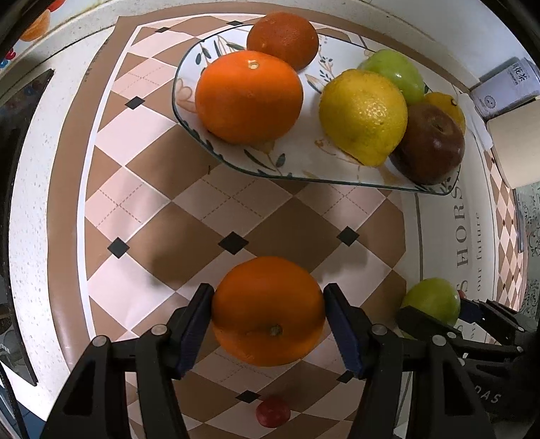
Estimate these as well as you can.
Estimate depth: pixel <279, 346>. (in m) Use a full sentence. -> The camera is separated from pixel <279, 346> by 0.084 m.
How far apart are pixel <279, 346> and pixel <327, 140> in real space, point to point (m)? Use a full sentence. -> The segment joining pixel <279, 346> and pixel <327, 140> has a length of 0.139 m.
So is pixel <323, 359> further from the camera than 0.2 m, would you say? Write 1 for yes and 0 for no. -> 0
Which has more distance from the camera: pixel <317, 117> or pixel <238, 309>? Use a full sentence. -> Depth comparison of pixel <238, 309> and pixel <317, 117>: the farther is pixel <317, 117>.
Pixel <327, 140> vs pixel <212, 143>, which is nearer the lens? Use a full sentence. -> Weighing pixel <327, 140> against pixel <212, 143> for camera distance, the nearer is pixel <212, 143>.
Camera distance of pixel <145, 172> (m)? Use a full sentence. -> The distance between the lens and pixel <145, 172> is 0.134 m.
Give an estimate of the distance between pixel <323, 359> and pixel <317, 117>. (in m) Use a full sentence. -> Pixel <317, 117> lies at a distance from pixel <323, 359> of about 0.188 m.
